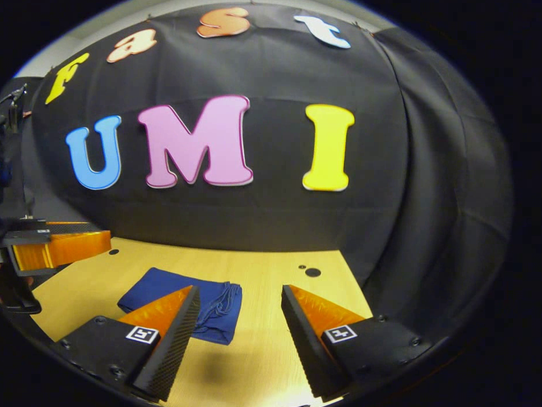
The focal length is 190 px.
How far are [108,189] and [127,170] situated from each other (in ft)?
0.492

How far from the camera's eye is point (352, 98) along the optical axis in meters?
0.486

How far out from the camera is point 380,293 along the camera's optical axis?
61.3cm

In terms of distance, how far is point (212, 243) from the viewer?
2.173 feet

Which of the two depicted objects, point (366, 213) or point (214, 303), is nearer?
point (214, 303)

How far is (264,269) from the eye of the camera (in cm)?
60.4

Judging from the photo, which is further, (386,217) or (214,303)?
(386,217)

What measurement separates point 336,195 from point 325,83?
16.82 inches

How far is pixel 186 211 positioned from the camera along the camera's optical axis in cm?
59.8

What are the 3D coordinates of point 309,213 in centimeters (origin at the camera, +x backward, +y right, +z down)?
(-63.6, 13.6, 3.9)

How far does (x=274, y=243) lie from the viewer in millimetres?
680

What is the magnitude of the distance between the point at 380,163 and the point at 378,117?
0.621 ft

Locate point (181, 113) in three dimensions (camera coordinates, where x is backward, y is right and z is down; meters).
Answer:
(-0.455, -0.258, -0.316)

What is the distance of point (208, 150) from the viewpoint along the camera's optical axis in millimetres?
514

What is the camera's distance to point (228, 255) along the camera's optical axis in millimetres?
669

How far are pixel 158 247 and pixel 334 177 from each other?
758 millimetres

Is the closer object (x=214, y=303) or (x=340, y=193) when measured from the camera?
(x=214, y=303)

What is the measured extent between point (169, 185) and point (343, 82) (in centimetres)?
71.8

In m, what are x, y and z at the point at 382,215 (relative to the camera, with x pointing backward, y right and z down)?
(-0.662, 0.463, 0.053)

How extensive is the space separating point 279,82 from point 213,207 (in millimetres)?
514

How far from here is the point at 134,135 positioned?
46.3 cm
